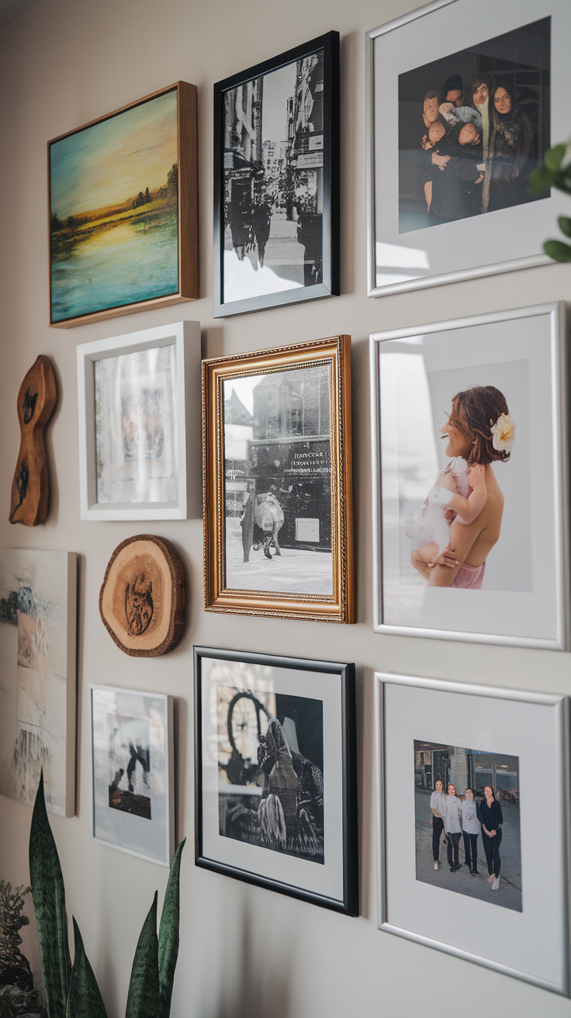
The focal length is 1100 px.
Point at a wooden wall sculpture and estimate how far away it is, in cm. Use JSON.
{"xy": [32, 445], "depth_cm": 225.3}
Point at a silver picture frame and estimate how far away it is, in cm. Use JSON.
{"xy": [534, 420], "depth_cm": 147.4}
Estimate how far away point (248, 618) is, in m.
1.836
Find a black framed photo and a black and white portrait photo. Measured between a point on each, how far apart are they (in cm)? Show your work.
Black framed photo: at (277, 180), depth ≈ 177.0 cm
Black and white portrait photo: at (279, 482), depth ≈ 177.1 cm
Difference across the image ≈ 48.5 cm
Depth difference = 177.1 - 177.0 = 0.1 cm
Total distance = sqrt(difference across the image^2 + depth difference^2) = sqrt(48.5^2 + 0.1^2) = 48.5 cm
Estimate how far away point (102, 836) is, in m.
2.082
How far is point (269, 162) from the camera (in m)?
1.784
